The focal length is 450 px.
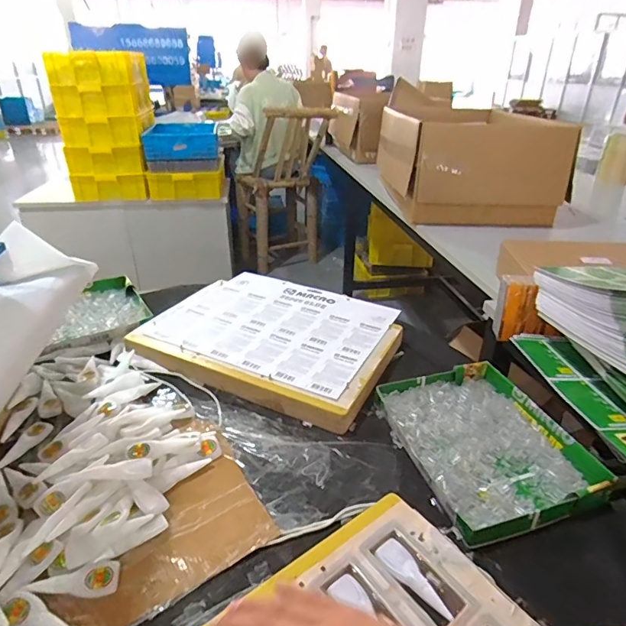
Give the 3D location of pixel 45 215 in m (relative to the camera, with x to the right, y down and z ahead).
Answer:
(-1.335, -0.485, 2.282)

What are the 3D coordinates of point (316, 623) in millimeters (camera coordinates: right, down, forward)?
(2, 219, 325)

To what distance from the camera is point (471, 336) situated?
1.561 meters

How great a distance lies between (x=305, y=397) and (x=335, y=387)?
0.159ft

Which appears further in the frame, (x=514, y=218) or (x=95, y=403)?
(x=514, y=218)

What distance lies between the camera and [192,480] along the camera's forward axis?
571 millimetres

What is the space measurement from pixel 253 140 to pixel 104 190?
0.881 m

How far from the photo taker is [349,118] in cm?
254.2

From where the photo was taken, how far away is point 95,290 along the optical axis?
98.1 cm

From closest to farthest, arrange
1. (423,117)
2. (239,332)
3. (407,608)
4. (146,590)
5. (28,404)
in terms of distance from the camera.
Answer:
(407,608)
(146,590)
(28,404)
(239,332)
(423,117)

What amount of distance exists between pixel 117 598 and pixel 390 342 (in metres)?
0.519

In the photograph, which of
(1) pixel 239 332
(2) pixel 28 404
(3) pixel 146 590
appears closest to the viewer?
(3) pixel 146 590

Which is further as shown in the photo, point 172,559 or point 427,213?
point 427,213

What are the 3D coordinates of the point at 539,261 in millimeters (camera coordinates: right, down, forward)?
(523, -118, 1041)

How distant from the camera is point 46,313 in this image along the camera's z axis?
0.611 m

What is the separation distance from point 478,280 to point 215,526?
2.826 ft

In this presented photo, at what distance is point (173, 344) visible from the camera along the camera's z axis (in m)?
0.763

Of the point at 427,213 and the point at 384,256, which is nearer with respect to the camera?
the point at 427,213

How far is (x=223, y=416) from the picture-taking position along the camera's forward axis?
66.9 cm

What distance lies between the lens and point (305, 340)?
0.787 m

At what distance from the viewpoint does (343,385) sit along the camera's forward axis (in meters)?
0.678

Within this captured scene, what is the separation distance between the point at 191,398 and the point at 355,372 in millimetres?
256

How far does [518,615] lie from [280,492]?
0.273 metres
